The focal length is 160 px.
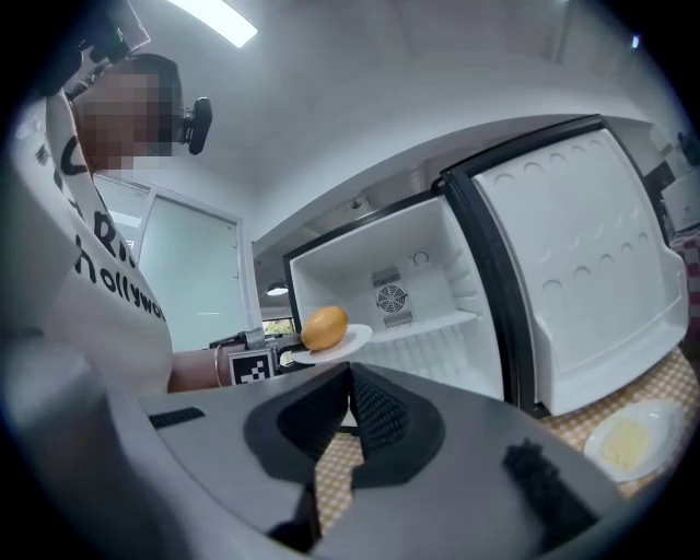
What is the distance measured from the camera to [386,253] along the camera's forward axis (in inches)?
17.76

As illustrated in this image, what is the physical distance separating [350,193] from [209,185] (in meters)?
1.485

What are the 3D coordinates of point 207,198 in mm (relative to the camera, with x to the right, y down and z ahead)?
(-1426, -825, 1220)

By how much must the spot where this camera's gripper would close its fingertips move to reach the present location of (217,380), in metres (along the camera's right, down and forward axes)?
(-0.175, 0.079, 0.061)

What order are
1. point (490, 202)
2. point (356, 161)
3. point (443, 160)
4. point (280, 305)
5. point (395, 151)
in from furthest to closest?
point (280, 305) → point (443, 160) → point (356, 161) → point (395, 151) → point (490, 202)

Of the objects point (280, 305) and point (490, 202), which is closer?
point (490, 202)

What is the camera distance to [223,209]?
138.5cm

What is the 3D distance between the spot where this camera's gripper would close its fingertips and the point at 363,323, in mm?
431

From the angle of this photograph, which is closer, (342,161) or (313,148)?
(342,161)

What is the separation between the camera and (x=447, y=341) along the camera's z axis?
42.5 cm

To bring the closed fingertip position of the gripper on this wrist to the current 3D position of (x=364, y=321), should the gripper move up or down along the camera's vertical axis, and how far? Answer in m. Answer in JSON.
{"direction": "down", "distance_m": 0.072}

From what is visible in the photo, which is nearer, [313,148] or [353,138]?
[353,138]

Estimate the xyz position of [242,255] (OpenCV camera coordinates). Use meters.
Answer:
(-1.108, -0.271, 1.484)

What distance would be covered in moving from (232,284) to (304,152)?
1.633 m

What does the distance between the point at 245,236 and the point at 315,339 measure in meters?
1.806

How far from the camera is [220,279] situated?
1233 millimetres

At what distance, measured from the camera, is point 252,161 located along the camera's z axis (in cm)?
189.9

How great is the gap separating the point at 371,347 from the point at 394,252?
307 millimetres

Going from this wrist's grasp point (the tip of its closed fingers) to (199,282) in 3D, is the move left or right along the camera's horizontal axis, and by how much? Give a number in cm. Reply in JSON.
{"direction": "left", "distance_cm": 121.4}

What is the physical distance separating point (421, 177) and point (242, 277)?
3.288 metres

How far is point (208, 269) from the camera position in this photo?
115.3cm

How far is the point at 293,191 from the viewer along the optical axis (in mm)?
1543

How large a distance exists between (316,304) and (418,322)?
11.75 inches

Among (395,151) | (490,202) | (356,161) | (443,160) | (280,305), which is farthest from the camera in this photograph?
(280,305)

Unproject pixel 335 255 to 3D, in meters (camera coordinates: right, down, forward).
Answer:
(-0.042, -0.066, 0.404)

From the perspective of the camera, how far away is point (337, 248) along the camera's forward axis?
378mm

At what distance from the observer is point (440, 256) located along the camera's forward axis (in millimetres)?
436
